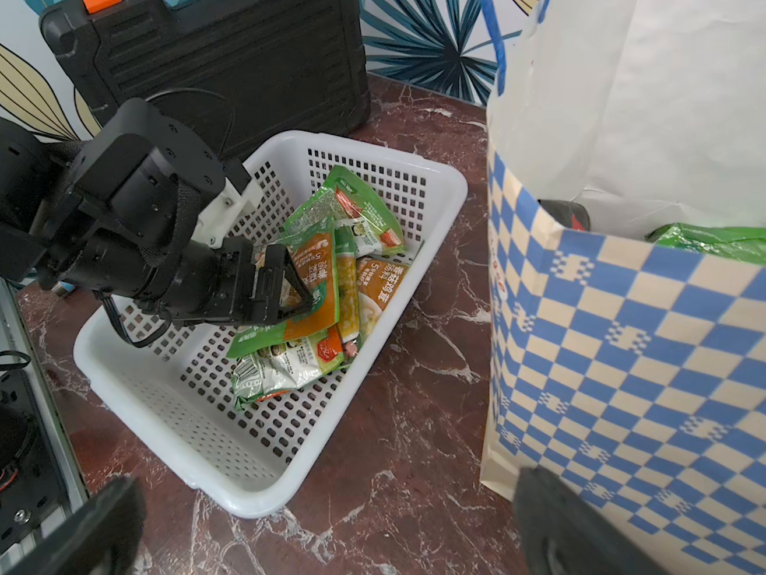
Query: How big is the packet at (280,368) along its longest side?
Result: around 0.123 m
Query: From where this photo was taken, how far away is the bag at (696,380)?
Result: around 0.138 m
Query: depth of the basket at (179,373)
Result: around 0.450 m
